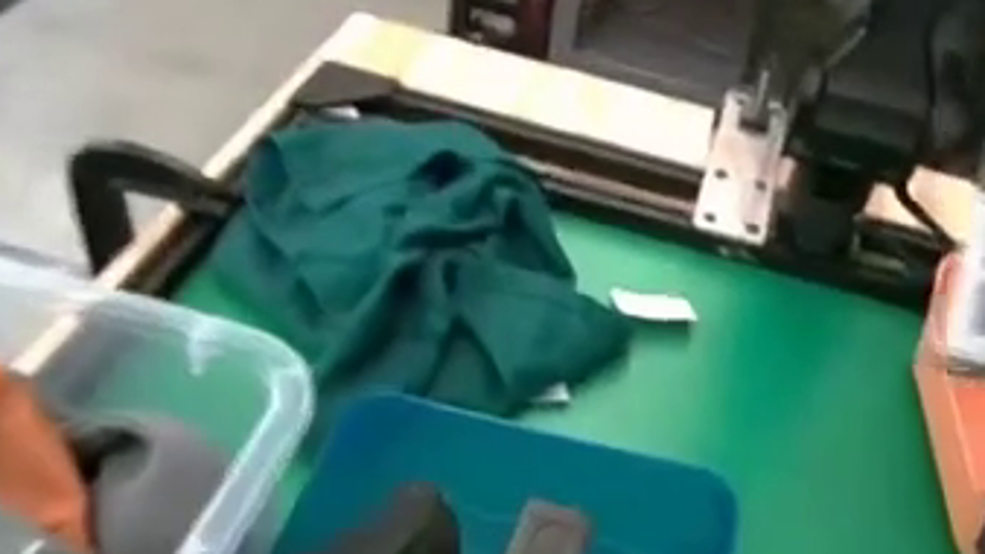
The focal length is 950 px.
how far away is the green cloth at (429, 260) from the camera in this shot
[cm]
54
